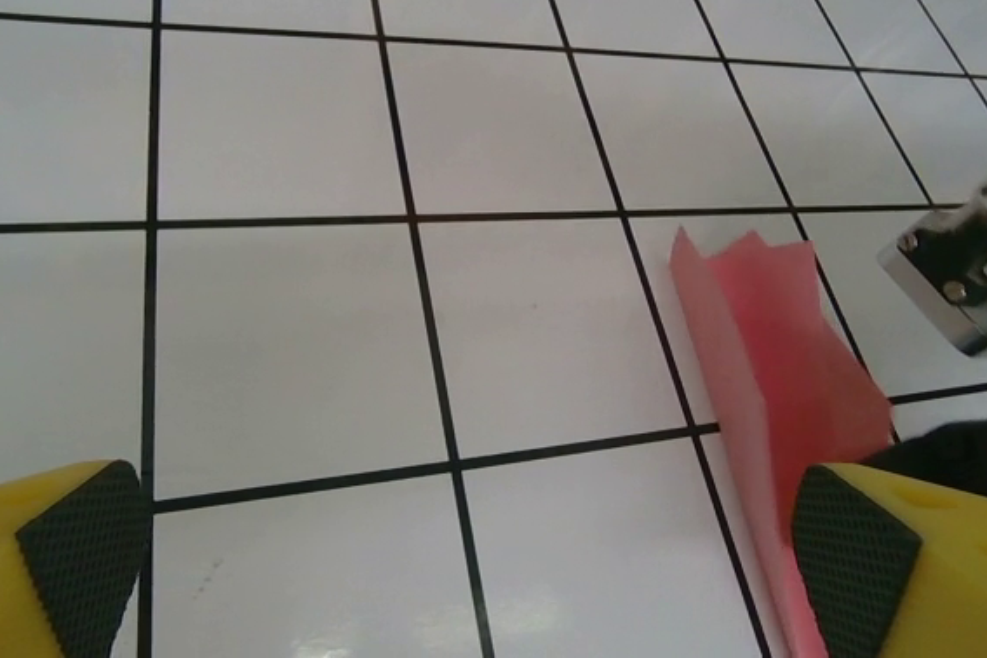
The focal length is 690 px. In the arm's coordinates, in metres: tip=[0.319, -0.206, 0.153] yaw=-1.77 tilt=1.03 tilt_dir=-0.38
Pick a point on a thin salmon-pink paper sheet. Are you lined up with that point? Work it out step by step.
Thin salmon-pink paper sheet: pixel (798, 404)
Spot straight below the gripper: (331, 586)
Error right in the picture ≈ 0.182 m
Error up in the picture ≈ 0.069 m
Picture right, in the arm's axes = (cos(yaw), sin(yaw)) = (cos(-1.77), sin(-1.77)) = (-0.198, -0.980)
Picture up, in the arm's axes = (-sin(yaw), cos(yaw)) = (0.980, -0.198)
Move = error right · picture right + error up · picture up = 0.182 · (-0.198, -0.980) + 0.069 · (0.980, -0.198) = (0.032, -0.192) m
Goal = tip + move = (0.319, -0.206) + (0.032, -0.192) = (0.351, -0.398) m
Length of the move = √(0.032² + (-0.192)²) = 0.195 m
Lined up (within 0.02 m)? 0.195 ≥ 0.02, so no
